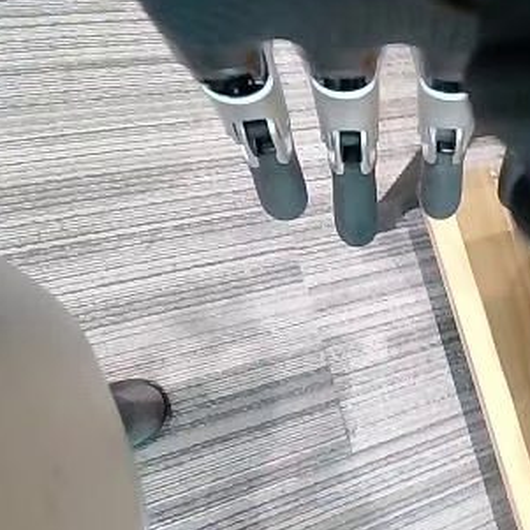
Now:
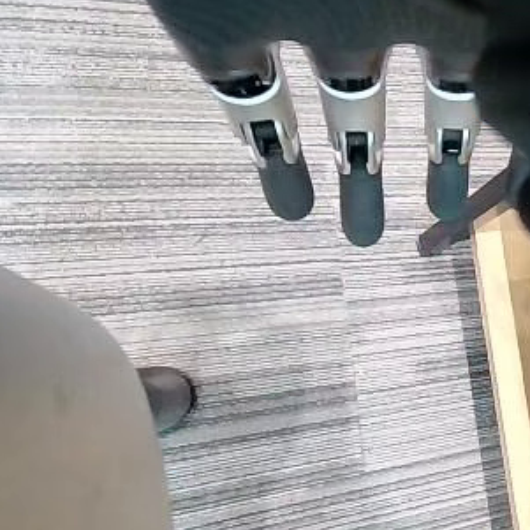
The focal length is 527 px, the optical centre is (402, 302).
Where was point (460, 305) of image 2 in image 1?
[422, 275]
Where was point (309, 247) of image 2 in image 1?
[261, 238]
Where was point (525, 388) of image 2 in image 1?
[495, 345]
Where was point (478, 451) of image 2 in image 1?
[461, 415]
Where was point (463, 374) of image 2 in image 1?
[436, 342]
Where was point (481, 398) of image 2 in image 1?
[456, 364]
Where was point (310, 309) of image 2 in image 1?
[273, 300]
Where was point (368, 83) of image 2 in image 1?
on the gripper
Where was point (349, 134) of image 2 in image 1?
on the gripper
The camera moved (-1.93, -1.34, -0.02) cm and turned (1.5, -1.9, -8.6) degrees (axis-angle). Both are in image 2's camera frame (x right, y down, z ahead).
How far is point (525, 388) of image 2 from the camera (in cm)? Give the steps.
Match in image 1: (495, 345)
Lens distortion: small
Without the rotation = (495, 345) rotated by (-1.5, 1.9, 8.6) degrees = (505, 374)
Shift in x = 505 - 525 = -20 px
Pixels from centre = 505 - 402 = 103 px
Depth = (focal length * move right - pixels from centre * move ahead) / shift = (527 * (-1.93) - 103 * (-0.02)) / (-20) = (-1017.11 - (-2.06)) / (-20) = -1015.05 / (-20) = 50.8 cm
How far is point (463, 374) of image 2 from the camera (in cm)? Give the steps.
Match in image 1: (436, 342)
Lens distortion: small
Without the rotation = (436, 342) rotated by (-1.5, 1.9, 8.6) degrees = (446, 362)
Shift in x = 446 - 463 = -17 px
Pixels from centre = 446 - 402 = 44 px
Depth = (focal length * move right - pixels from centre * move ahead) / shift = (527 * (-1.93) - 44 * (-0.02)) / (-17) = (-1017.11 - (-0.88)) / (-17) = -1016.23 / (-17) = 59.8 cm
